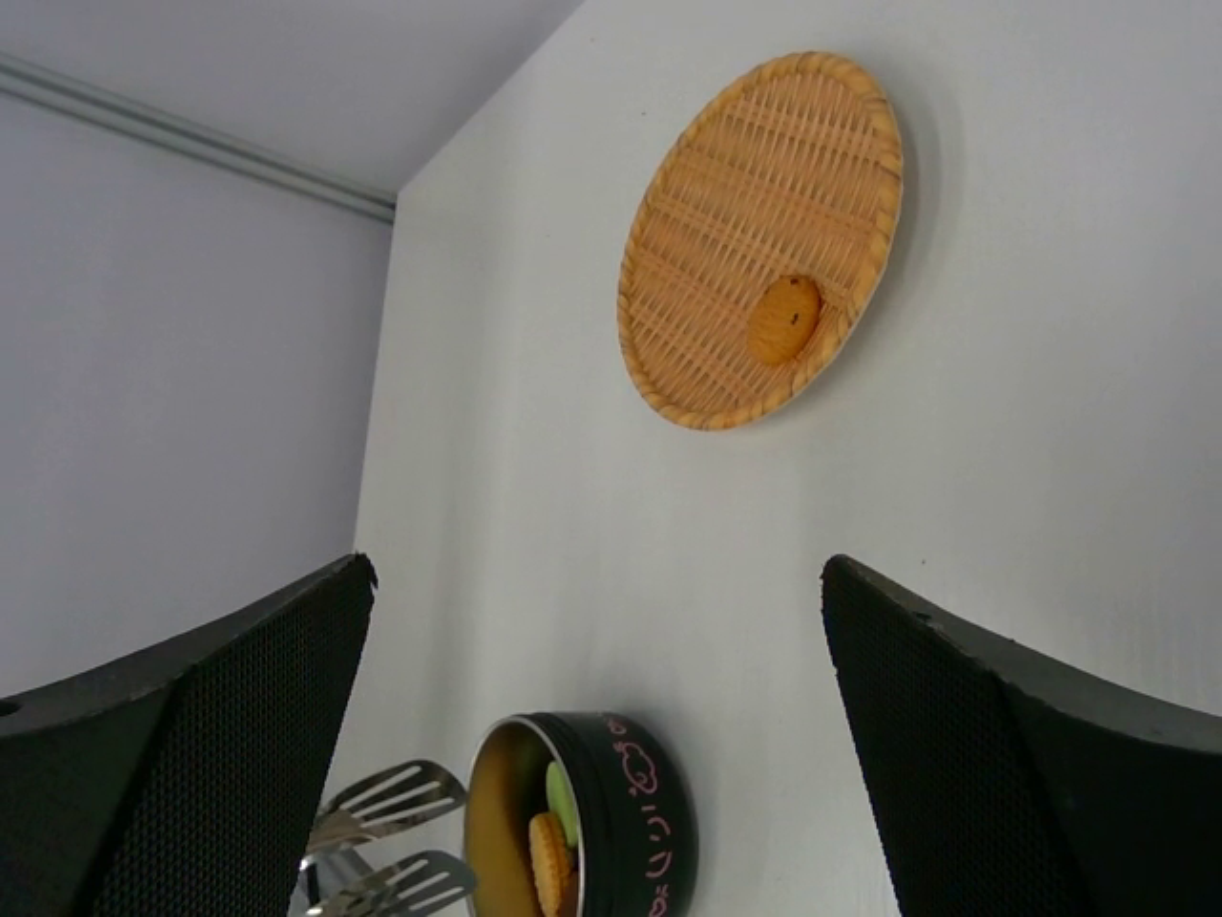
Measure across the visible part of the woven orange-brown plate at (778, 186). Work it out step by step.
Physical size ≈ 17.3 cm
Edges: (671, 418), (850, 61)
Apparent size = √((850 − 671)² + (418 − 61)²) = 399 px
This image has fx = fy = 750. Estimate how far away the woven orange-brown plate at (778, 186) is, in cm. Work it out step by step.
Depth = focal length × physical size ÷ apparent size = 750 × 17.3 ÷ 399 = 32.5 cm
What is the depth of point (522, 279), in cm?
58.5
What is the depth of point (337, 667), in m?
0.130
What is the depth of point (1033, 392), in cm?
25.2
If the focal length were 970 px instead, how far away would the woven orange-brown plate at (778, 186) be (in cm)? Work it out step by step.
Depth = focal length × physical size ÷ apparent size = 970 × 17.3 ÷ 399 = 42.1 cm
